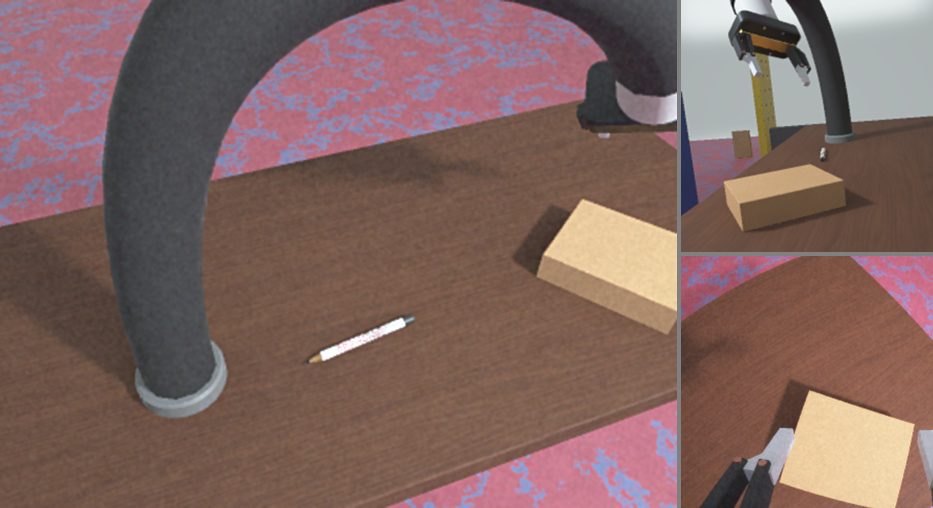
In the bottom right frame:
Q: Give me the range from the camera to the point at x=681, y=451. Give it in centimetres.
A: 31.3 centimetres
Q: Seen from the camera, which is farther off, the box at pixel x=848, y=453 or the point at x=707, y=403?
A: The point at x=707, y=403
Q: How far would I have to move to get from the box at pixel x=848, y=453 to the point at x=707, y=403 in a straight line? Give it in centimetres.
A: 22.5 centimetres
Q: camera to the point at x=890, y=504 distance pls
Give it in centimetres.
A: 24.7 centimetres
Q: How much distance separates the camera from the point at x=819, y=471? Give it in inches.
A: 10.4 inches
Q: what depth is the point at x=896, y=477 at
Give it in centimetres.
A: 25.8 centimetres
